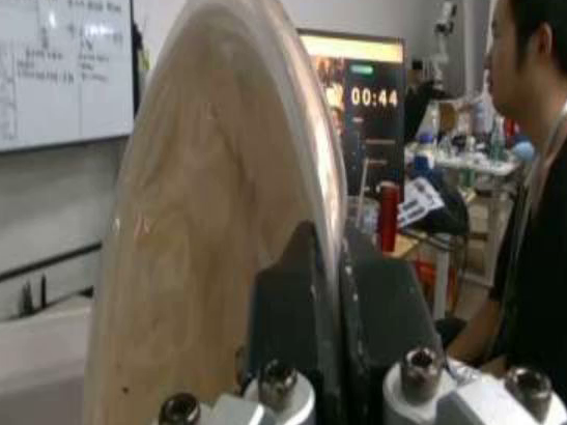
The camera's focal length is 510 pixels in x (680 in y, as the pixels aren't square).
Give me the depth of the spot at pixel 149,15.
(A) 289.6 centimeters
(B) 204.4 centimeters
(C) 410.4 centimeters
A
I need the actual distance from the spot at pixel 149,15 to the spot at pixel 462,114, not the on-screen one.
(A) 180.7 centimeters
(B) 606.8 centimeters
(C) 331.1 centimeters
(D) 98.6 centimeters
A
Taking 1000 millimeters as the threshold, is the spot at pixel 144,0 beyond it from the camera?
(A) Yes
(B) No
A
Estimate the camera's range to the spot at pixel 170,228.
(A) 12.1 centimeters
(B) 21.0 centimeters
B
